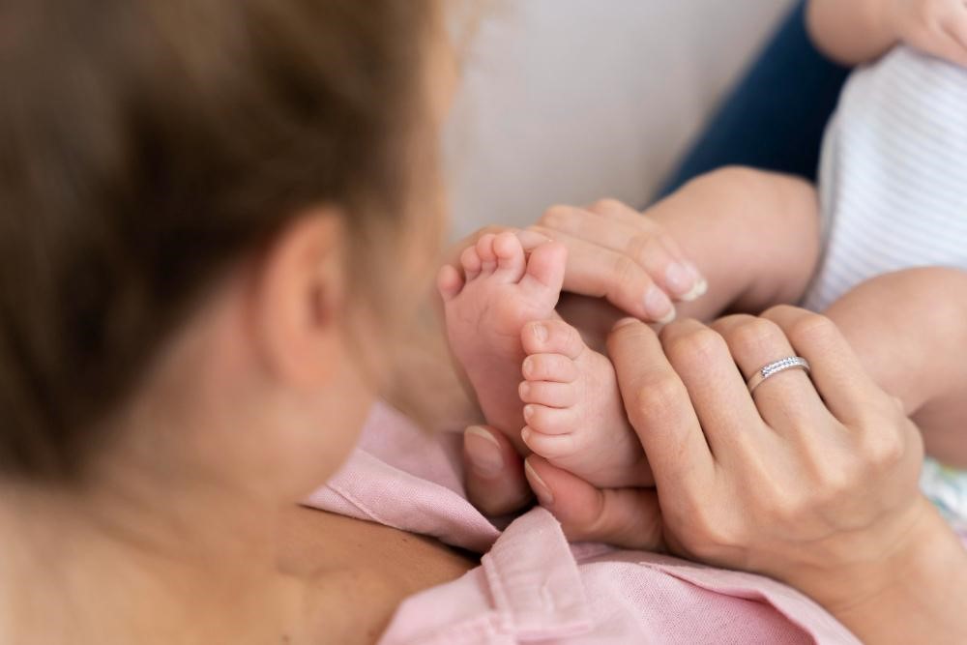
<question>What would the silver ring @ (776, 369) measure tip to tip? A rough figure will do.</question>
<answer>2 cm</answer>
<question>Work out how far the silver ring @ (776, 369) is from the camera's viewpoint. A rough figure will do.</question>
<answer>43 cm</answer>
